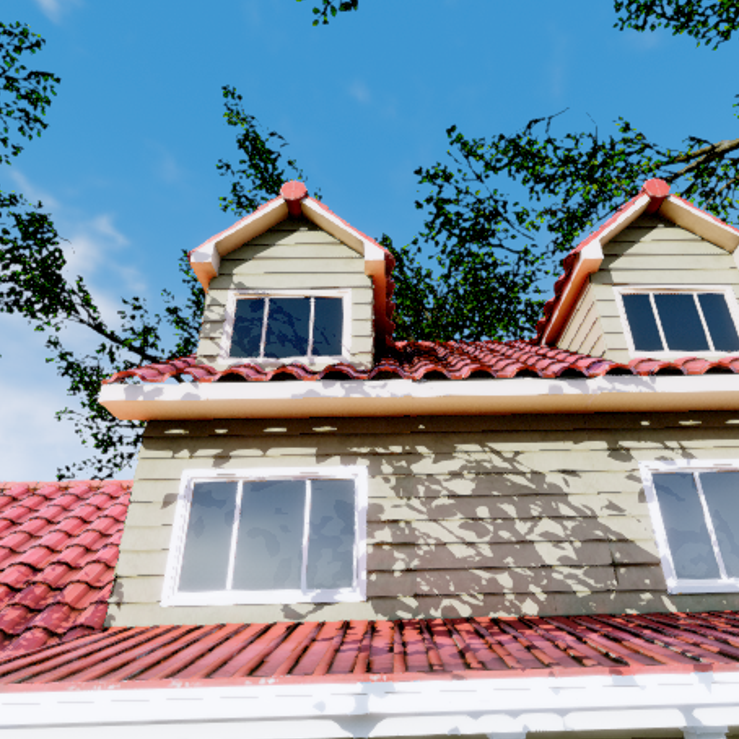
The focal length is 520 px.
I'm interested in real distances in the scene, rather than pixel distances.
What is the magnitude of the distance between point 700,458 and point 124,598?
6230mm

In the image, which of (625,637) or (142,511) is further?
(142,511)

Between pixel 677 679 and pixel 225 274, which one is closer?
pixel 677 679

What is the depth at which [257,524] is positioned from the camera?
546cm

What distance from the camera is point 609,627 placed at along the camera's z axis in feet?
13.6

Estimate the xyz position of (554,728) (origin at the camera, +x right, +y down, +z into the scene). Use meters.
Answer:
(1.06, 2.06, 2.77)

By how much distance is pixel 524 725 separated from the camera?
2.79 m

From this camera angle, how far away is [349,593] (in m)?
5.01

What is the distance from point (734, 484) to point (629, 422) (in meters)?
1.28

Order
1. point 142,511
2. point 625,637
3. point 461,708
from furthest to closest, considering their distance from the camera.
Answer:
point 142,511 → point 625,637 → point 461,708

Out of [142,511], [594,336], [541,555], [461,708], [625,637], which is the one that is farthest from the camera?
[594,336]

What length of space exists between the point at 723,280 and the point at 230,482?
6734mm

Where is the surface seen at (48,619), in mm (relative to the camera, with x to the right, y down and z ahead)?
(-3678, 2889, 6029)

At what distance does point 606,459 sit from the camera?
557 centimetres

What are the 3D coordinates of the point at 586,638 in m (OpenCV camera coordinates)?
(1.62, 2.01, 3.65)

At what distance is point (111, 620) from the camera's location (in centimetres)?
500

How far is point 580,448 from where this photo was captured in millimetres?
5646

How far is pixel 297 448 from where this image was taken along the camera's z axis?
5.81 m

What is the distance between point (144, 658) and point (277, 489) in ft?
7.29

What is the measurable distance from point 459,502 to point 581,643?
2015mm

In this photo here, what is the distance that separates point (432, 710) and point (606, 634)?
5.91 ft

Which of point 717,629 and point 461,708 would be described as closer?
point 461,708

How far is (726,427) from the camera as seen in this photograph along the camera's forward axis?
225 inches
